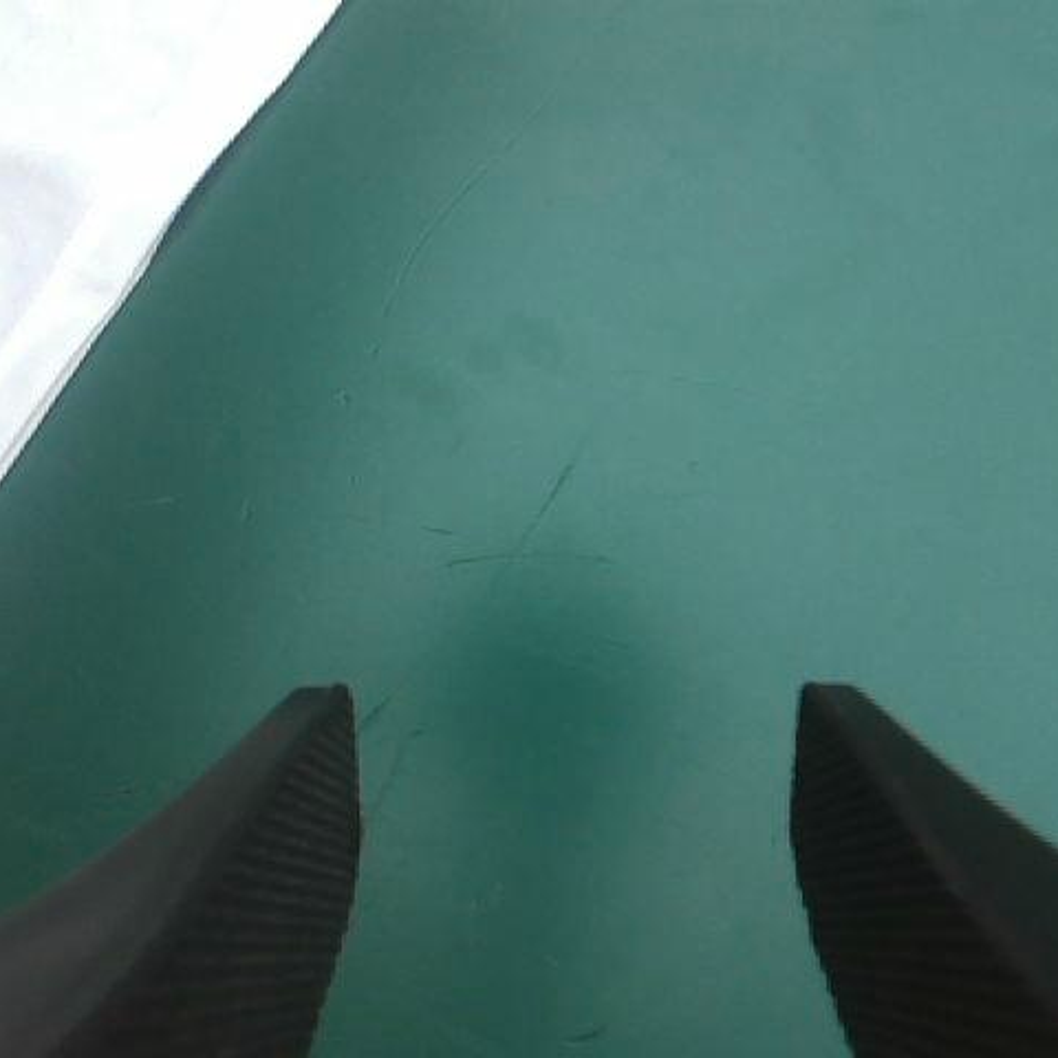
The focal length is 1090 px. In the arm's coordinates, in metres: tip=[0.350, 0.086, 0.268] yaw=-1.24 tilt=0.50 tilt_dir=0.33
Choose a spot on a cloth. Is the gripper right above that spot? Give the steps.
Cloth: pixel (36, 137)
Spot straight below the gripper: (552, 683)
Gap right in the picture ≈ -0.157 m
Gap up in the picture ≈ 0.155 m
Picture right, in the arm's axes = (cos(yaw), sin(yaw)) = (cos(-1.24), sin(-1.24)) = (0.325, -0.946)
Picture up, in the arm's axes = (-sin(yaw), cos(yaw)) = (0.946, 0.325)
Move = gap right * picture right + gap up * picture up = -0.157 * (0.325, -0.946) + 0.155 * (0.946, 0.325) = (0.096, 0.199) m
Target = tip + move = (0.350, 0.086) + (0.096, 0.199) = (0.446, 0.285) m
Distance to move = sqrt(0.096^2 + 0.199^2) = 0.221 m
Lined up (within 0.02 m)? 0.221 >= 0.02, so no
